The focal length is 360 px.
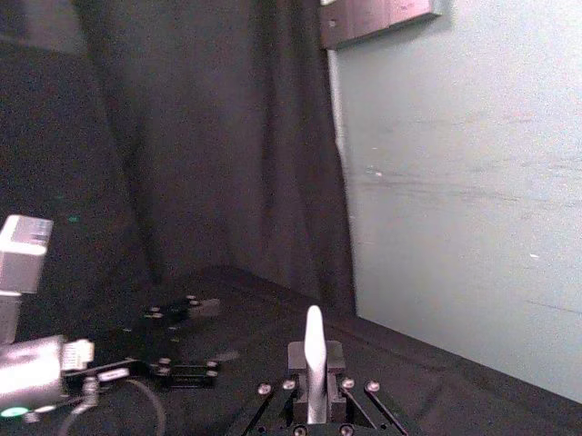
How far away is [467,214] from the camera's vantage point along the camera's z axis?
70.4 centimetres

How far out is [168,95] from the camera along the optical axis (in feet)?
2.404

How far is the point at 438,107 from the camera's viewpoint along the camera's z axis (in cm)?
69.3

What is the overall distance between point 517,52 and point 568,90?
9.9 centimetres

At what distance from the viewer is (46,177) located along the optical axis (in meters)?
0.640

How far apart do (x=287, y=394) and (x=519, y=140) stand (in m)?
0.652

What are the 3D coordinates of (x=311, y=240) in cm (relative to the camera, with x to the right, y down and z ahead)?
(5.4, 5.6, 92.7)

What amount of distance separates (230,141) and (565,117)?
24.55 inches

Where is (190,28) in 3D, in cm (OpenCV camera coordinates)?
(-20.4, -38.8, 72.4)

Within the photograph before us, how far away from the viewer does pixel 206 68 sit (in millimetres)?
756

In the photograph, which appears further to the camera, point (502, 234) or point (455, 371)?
point (502, 234)

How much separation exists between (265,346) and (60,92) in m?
0.566

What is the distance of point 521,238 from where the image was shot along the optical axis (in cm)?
64.3

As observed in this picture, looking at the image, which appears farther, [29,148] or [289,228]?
[289,228]

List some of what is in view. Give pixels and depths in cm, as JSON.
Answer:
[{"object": "spoon", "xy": [314, 355], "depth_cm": 14.3}]

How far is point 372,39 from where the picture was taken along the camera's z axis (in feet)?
2.478

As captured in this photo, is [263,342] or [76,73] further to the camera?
[76,73]

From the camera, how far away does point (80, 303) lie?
2.348 ft
